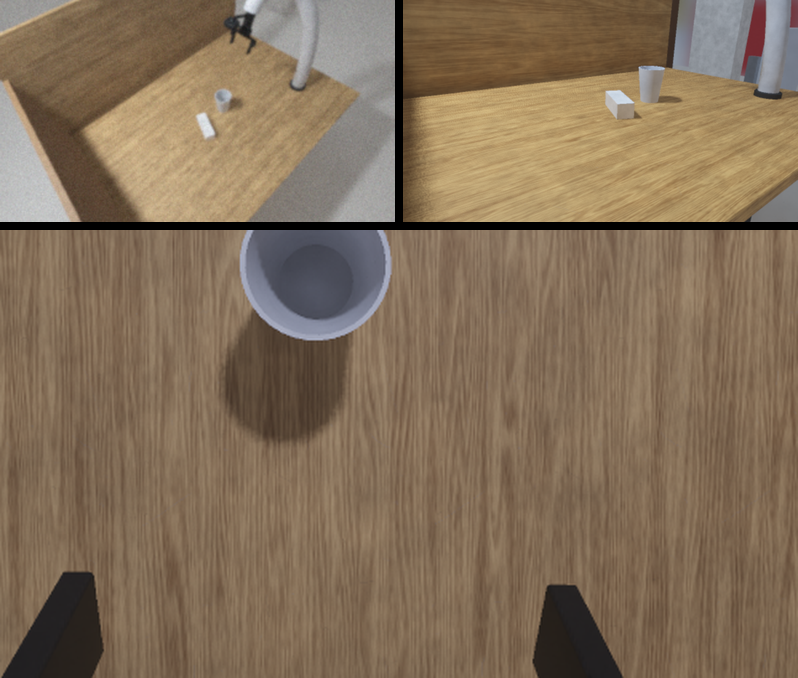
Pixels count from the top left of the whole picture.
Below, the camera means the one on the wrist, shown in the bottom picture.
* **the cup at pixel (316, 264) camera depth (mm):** 487
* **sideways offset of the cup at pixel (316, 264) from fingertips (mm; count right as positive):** -11
